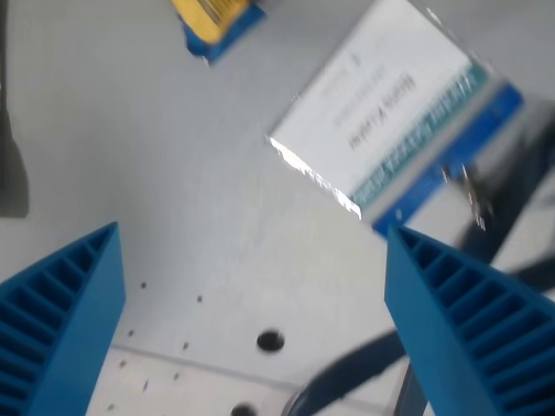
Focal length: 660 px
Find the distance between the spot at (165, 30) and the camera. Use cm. 35.4
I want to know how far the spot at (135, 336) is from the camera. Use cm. 42.4
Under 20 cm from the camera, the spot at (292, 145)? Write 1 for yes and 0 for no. 0
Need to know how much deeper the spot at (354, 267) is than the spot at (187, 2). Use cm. 8.9
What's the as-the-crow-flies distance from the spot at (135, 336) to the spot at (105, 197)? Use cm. 9.6
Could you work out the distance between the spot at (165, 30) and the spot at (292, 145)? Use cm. 9.3
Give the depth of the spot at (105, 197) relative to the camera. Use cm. 38.8
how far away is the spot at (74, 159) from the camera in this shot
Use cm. 37.8
